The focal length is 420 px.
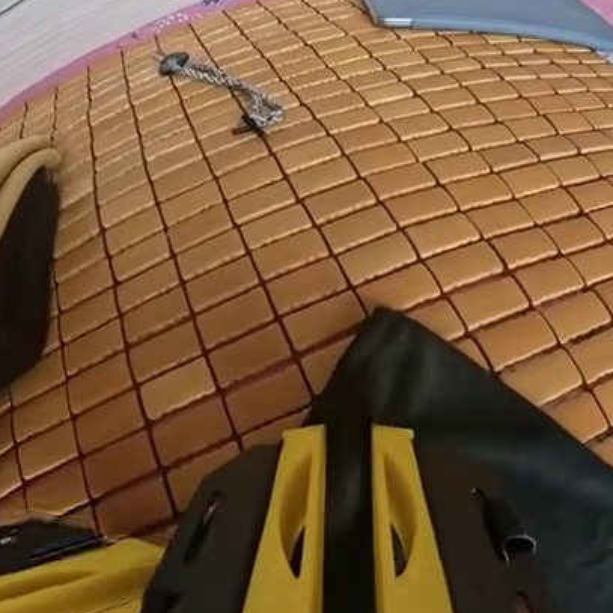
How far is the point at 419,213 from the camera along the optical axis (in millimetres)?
234

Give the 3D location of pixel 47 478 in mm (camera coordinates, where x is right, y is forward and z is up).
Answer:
(-136, 183, -78)

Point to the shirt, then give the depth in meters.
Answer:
(589, 536), 0.133 meters

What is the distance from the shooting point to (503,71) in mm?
315

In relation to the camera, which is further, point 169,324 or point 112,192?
point 112,192

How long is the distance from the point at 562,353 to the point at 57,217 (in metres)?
0.33

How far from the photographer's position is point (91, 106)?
36.7 centimetres

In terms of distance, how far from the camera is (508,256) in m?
0.21

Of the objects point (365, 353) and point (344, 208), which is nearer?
point (365, 353)

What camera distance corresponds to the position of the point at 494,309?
0.20 meters

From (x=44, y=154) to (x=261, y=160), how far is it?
17.3 cm

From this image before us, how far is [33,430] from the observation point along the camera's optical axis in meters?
0.20

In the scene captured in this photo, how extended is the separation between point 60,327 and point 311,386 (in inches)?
6.09

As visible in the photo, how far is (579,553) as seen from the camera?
0.13 metres

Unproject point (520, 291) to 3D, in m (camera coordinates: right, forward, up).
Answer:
(0.108, 0.201, 0.012)

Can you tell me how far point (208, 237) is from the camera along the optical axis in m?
0.25

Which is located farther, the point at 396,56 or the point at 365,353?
the point at 396,56

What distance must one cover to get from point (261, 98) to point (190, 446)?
25.3 centimetres
